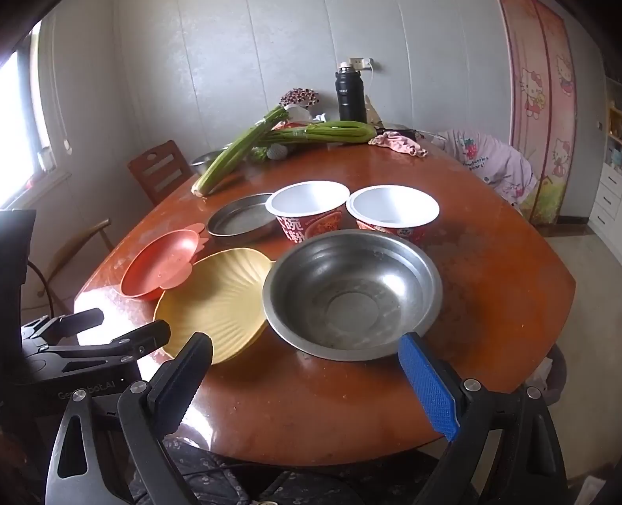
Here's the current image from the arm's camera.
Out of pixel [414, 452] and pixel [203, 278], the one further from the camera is pixel [203, 278].
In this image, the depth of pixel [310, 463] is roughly 116 mm.
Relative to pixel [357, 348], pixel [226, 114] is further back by 965 mm.
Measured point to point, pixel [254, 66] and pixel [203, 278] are 1258 mm apart.
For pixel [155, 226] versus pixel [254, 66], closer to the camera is pixel [155, 226].
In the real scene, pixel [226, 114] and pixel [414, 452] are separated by 1487 mm, point to point.
